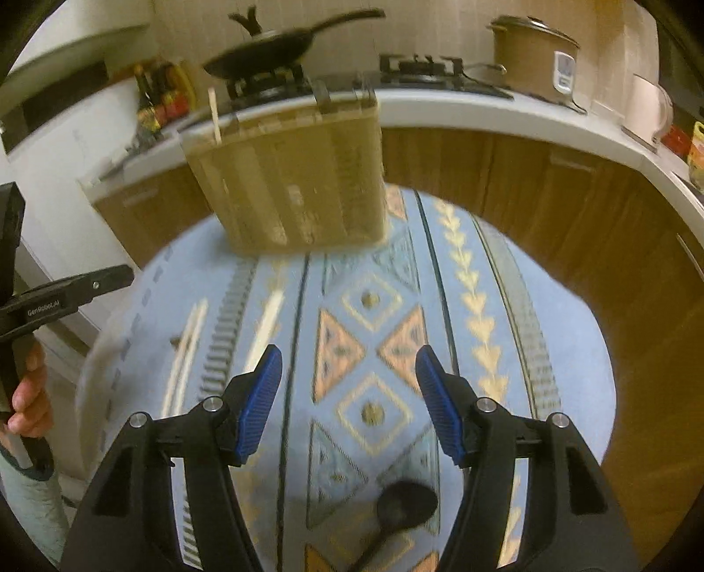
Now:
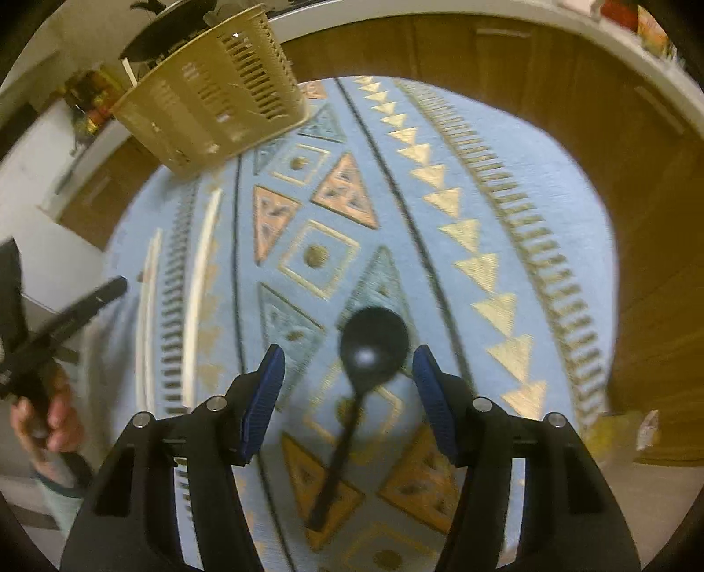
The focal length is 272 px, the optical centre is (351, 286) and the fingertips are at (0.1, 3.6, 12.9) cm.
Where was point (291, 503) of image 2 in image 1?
out of view
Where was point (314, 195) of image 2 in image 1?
[381, 346]
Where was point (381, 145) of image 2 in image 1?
[451, 308]
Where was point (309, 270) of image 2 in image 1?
[363, 425]
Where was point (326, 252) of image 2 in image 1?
[382, 413]
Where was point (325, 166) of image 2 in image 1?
[396, 315]
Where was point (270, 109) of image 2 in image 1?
[353, 222]
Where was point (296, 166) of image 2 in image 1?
[367, 302]
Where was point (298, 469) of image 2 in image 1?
[314, 569]
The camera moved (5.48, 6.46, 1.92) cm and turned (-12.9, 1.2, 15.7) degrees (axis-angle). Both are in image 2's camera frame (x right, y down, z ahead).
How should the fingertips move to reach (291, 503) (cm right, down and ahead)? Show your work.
Match in image 1: out of view, so can't triangulate
Depth by eye ≈ 12.3 cm
Right of the camera ≈ -3.6 cm
Down from the camera ≈ 13.2 cm
Offset = (right, down, depth) − fingertips = (-3.6, 13.2, 12.3) − (0.1, 3.6, 12.9) = (-3.7, 9.6, -0.6) cm
Between the fingers? no
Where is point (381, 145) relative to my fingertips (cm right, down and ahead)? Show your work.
Match in image 1: (451, 308)
Lens distortion: too large to triangulate
Depth by eye ≈ 20.9 cm
Right of the camera ≈ 2.6 cm
Down from the camera ≈ -12.0 cm
Offset = (right, down, depth) − fingertips = (2.6, -12.0, 20.9) − (0.1, 3.6, 12.9) = (2.5, -15.6, 8.0) cm
Between the fingers? no
